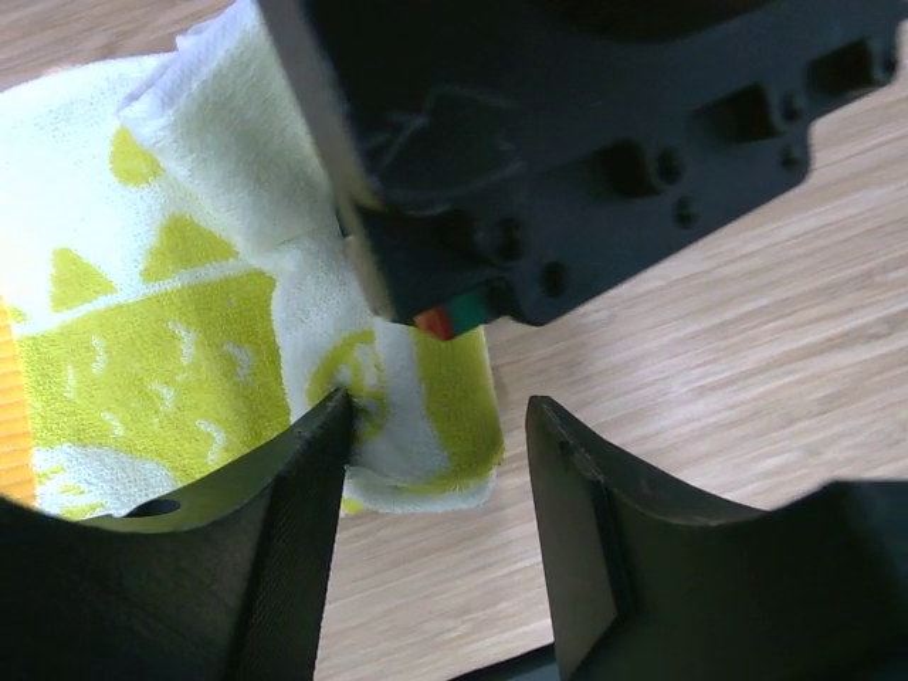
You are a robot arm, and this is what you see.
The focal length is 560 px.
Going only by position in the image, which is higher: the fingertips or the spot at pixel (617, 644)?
the fingertips
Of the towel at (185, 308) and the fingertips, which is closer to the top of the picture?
the towel at (185, 308)
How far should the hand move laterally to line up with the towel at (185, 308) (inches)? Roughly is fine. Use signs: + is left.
3
